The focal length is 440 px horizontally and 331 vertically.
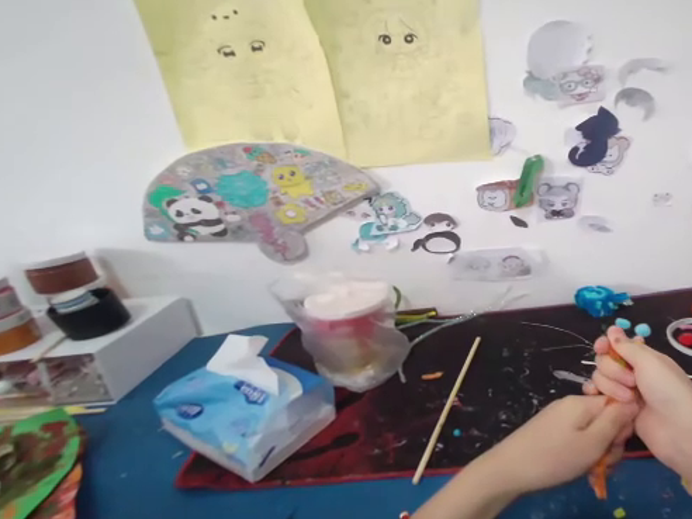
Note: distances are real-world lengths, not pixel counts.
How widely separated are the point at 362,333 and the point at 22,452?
335 mm

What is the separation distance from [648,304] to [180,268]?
0.701 meters

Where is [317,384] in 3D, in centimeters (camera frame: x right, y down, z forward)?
(-1.8, 15.5, 49.9)

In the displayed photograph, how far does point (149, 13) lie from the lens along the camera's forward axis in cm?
57.0

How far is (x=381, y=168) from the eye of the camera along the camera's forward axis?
2.012 ft

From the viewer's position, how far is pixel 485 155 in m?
0.560

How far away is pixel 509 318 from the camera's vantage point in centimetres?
64.3

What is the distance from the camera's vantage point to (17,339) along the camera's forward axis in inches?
28.65

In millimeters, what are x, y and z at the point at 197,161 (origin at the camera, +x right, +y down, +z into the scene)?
(-189, -181, 669)

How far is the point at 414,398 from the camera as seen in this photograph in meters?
0.522

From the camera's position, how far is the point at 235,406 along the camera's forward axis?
498mm

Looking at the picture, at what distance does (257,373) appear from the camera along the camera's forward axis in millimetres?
484

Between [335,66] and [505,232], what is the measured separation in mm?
375

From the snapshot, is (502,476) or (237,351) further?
(237,351)

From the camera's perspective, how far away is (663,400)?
275 millimetres

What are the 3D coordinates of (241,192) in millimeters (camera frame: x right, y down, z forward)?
(-136, -129, 683)

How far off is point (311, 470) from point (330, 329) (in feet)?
0.500

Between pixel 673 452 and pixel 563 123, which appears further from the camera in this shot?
pixel 563 123

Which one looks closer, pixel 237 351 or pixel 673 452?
pixel 673 452

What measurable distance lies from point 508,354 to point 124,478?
390mm

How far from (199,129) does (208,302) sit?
353mm
